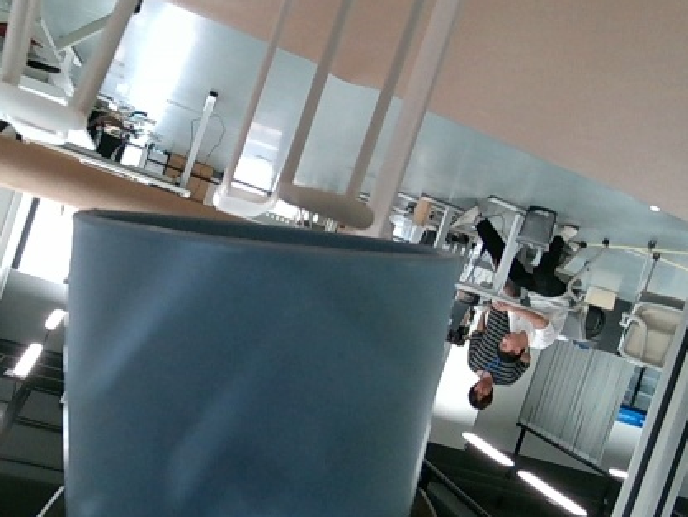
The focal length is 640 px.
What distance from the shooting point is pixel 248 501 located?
9.8 centimetres

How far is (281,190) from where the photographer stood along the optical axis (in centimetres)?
18.1

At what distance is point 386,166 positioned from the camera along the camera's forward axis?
0.619 feet

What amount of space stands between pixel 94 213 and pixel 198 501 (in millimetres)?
50

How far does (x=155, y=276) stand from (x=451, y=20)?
0.149 meters

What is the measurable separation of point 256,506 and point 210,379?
0.022m

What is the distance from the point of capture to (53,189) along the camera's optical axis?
0.555 feet

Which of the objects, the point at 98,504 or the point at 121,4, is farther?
the point at 121,4

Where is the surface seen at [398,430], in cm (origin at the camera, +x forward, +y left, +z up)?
(10.8, -0.9, -2.9)

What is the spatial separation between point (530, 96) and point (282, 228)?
415 millimetres

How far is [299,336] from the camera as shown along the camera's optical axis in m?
0.094

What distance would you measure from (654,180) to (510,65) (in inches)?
9.84

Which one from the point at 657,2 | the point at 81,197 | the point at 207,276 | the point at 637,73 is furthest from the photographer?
the point at 637,73

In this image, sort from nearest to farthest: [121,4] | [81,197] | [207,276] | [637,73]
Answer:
1. [207,276]
2. [121,4]
3. [81,197]
4. [637,73]

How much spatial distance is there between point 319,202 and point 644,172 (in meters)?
0.513

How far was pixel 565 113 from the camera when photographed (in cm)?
51.1

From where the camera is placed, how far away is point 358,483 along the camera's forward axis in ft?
0.347

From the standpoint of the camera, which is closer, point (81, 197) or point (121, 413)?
point (121, 413)

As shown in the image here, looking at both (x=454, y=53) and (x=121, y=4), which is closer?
(x=121, y=4)

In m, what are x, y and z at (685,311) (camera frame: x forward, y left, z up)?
(0.730, -0.370, -0.058)

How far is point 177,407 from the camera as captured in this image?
3.76 inches

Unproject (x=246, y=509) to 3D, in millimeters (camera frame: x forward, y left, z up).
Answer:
(99, 15, -39)

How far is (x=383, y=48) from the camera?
0.486 metres
